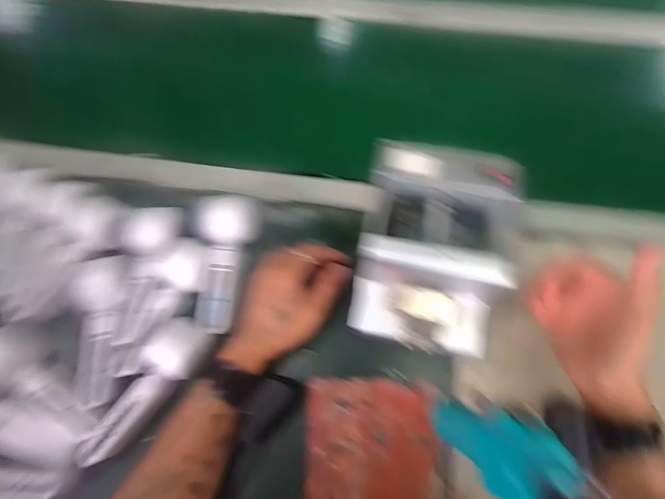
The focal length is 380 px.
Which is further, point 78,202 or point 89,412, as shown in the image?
point 78,202

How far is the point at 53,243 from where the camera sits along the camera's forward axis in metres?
0.459

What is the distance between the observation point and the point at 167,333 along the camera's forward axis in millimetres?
420

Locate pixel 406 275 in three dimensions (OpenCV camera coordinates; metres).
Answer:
(0.077, 0.027, 0.390)

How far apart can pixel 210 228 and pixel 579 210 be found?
492mm

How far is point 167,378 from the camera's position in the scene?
415 millimetres

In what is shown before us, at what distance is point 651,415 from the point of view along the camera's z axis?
32.4 cm

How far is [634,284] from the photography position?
0.317 metres

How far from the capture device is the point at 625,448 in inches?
13.15

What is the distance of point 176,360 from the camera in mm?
413

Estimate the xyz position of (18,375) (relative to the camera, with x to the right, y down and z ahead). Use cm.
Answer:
(-34.9, 14.1, 41.8)

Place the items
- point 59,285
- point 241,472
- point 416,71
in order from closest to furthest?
point 241,472
point 59,285
point 416,71

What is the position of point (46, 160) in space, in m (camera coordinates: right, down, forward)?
(-0.372, -0.116, 0.489)

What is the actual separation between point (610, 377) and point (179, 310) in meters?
0.441

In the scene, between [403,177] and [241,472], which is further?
[241,472]

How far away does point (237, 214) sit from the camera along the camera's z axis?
0.457m

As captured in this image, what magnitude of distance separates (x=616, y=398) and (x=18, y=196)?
692 mm

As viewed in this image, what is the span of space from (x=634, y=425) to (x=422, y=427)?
0.596ft

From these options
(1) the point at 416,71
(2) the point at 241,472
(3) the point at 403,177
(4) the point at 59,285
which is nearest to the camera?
(3) the point at 403,177

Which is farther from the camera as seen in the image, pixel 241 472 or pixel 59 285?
pixel 59 285

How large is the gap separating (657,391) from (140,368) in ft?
2.507

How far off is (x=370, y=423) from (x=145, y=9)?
0.949 metres

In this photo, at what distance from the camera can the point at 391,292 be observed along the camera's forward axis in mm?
388
